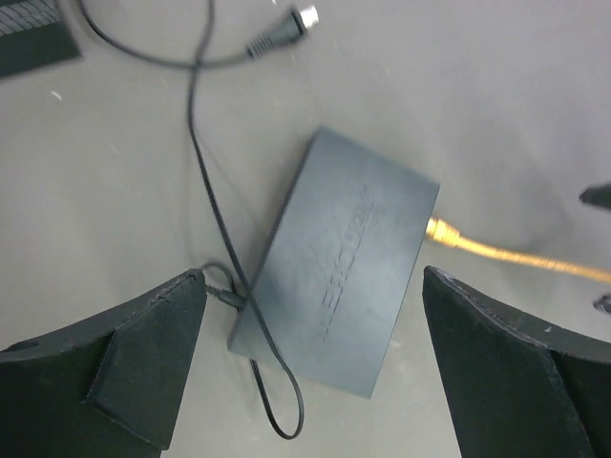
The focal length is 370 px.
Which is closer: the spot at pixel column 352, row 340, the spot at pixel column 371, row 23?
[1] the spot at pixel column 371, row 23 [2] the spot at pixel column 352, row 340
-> 2
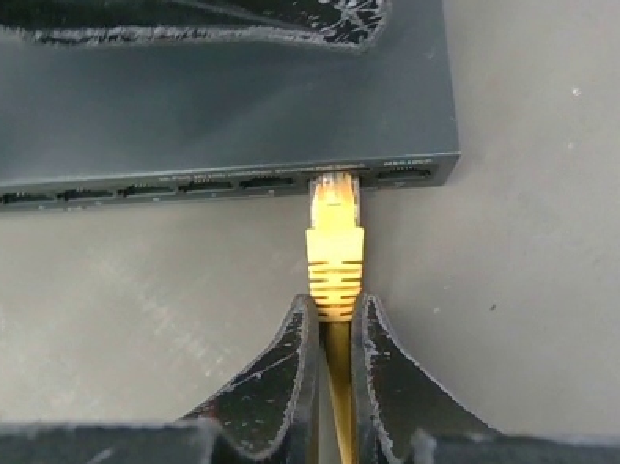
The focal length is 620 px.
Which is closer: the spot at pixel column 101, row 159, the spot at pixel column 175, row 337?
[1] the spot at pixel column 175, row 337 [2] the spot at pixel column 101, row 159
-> 2
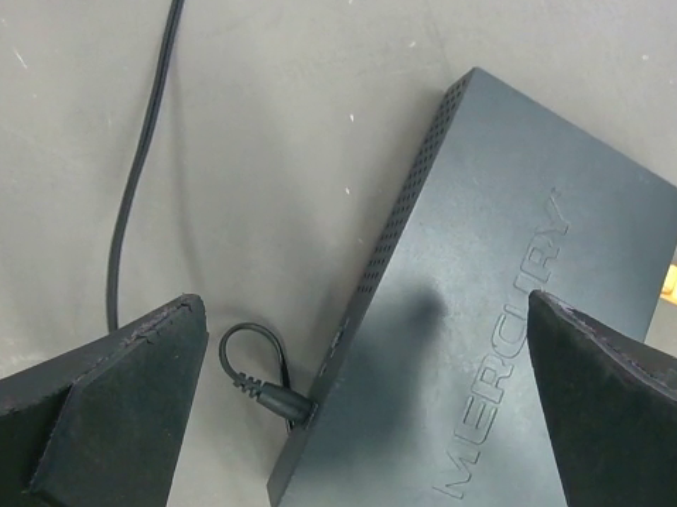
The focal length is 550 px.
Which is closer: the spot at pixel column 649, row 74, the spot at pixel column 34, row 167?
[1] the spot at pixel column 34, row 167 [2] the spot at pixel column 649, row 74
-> 1
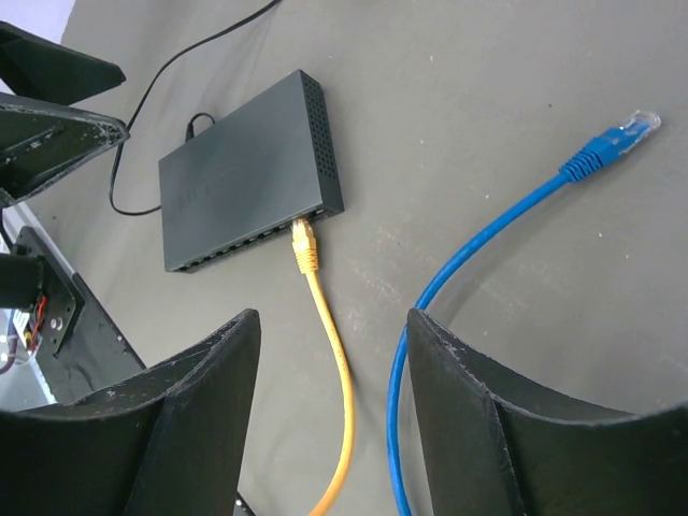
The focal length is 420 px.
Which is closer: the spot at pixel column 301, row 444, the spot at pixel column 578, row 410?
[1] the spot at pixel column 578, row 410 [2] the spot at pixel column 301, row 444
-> 1
